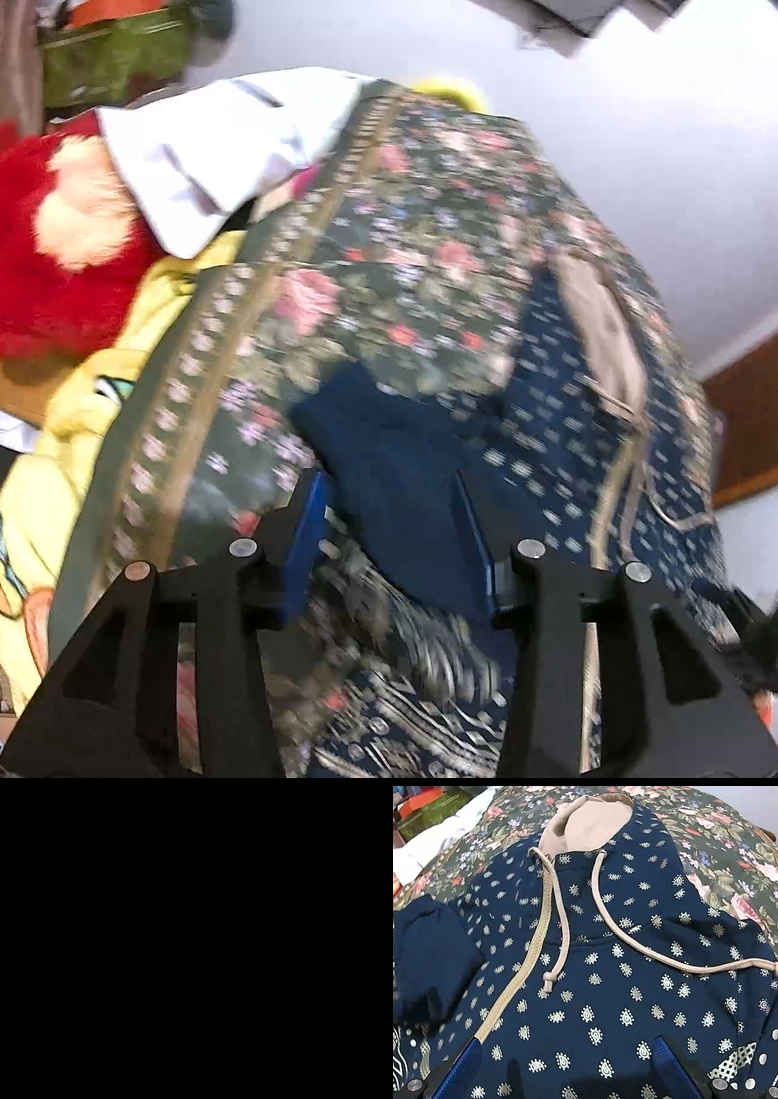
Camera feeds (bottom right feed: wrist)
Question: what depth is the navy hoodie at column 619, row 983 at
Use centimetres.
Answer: About 16.8 cm from the camera.

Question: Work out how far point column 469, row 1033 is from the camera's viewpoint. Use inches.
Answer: Around 6.5 in.

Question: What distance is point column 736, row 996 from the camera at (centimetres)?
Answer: Depth: 13.9 cm.

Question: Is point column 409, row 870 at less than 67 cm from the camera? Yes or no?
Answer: yes

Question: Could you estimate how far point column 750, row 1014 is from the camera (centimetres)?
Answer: Its depth is about 12.8 cm.

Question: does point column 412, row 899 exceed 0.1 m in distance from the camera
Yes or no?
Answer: yes

